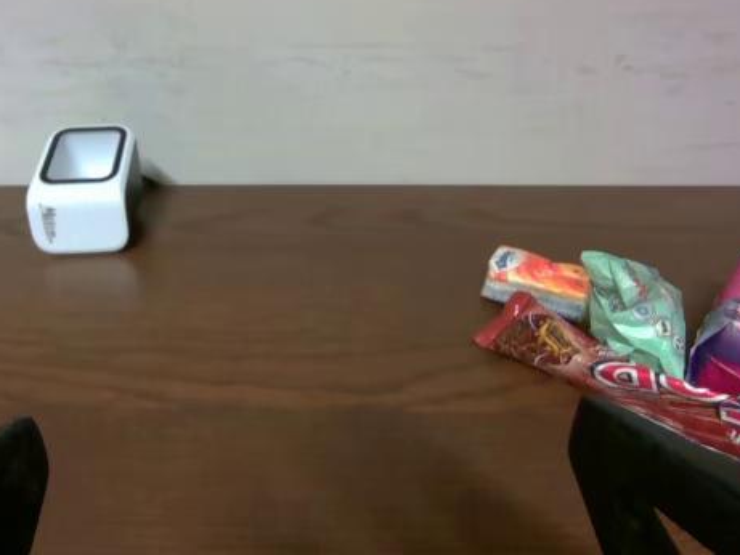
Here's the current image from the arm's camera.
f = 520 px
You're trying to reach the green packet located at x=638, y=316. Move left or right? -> It's right for the green packet located at x=638, y=316.
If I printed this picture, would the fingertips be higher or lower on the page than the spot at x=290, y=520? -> The fingertips are higher in the picture.
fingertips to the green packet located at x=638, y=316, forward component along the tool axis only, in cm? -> Estimated 22.1 centimetres.
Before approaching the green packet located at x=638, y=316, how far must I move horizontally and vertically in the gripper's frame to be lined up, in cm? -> Go 22.1 centimetres to the right and 9.9 centimetres down.
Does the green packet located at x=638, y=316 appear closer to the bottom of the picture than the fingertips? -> No.
